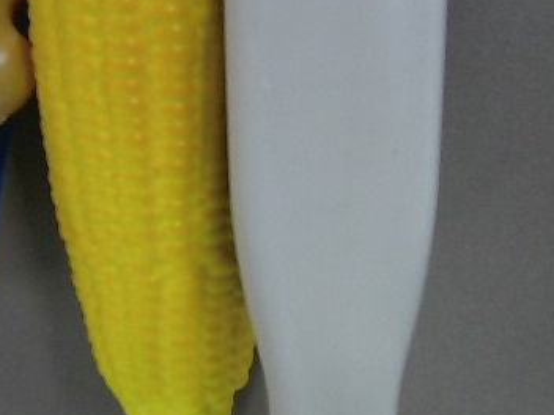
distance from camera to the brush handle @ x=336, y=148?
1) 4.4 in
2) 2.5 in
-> 1)
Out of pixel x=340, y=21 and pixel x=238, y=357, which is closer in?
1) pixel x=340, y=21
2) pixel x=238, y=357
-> 1)
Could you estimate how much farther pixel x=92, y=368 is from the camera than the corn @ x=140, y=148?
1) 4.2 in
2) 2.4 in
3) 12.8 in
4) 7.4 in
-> 2)
